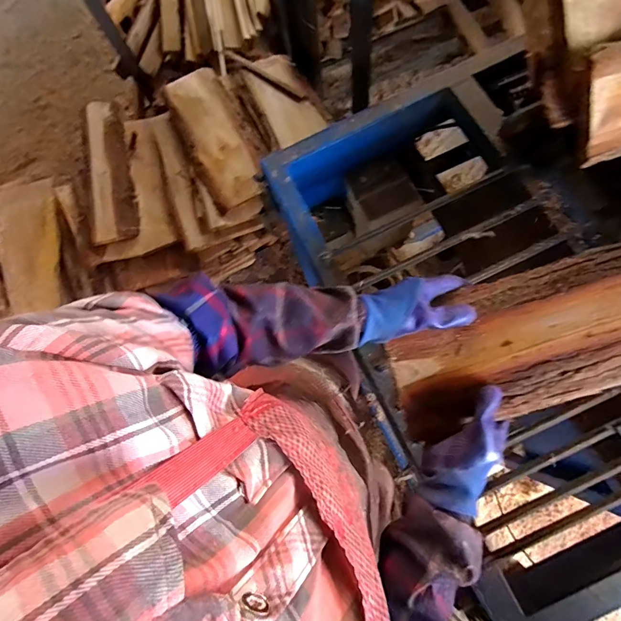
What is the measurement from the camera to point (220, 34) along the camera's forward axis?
4.642 feet

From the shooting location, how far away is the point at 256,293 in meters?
0.418

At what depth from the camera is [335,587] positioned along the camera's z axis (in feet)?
0.786

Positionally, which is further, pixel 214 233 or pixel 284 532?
pixel 214 233

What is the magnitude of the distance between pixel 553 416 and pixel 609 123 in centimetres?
40.0

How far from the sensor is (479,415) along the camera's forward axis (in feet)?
1.358

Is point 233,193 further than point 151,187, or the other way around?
point 151,187

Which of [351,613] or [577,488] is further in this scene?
[577,488]

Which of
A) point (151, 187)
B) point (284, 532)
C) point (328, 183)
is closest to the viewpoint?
point (284, 532)

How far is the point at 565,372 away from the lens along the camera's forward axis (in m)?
0.436

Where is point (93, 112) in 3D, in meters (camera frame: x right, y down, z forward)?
(-0.714, -0.651, 1.207)

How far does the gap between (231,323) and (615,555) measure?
63.8 cm

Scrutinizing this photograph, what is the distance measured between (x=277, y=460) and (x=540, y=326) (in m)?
0.369

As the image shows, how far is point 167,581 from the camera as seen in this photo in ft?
0.408

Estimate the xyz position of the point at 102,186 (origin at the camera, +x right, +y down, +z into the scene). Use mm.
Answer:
(-622, -371, 1099)

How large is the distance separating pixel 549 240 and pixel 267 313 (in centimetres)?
49.9

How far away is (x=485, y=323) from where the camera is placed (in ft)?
1.504

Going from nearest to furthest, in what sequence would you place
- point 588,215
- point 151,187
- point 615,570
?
point 615,570 < point 588,215 < point 151,187

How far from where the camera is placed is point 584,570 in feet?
1.724

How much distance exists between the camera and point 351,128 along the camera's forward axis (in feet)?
2.345

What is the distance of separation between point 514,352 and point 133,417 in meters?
0.427

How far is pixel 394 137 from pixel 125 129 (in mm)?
917

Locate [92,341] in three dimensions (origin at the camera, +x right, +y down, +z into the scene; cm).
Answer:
(-11.8, 1.7, 19.9)
